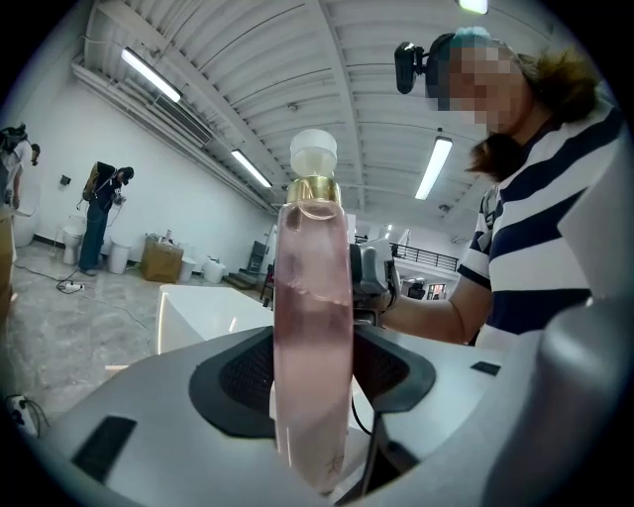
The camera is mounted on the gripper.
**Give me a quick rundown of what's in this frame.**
A gripper is positioned around a bottle of pinkish liquid with a gold collar, and a person in a striped shirt wearing head-mounted gear is close by on the right. Behind them is a bright room with white walls, ceiling strip lights, and other people on the left near white bins and a brown box.

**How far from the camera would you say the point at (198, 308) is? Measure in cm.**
75 cm

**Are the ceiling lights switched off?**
No, the ceiling lights are on.

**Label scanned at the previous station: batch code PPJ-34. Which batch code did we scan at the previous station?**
The batch code scanned was PPJ-34.

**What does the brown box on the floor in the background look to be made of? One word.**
Cardboard

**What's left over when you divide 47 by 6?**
The remainder is 5.

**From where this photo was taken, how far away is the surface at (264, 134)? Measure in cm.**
207 cm

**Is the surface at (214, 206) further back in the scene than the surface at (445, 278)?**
nope

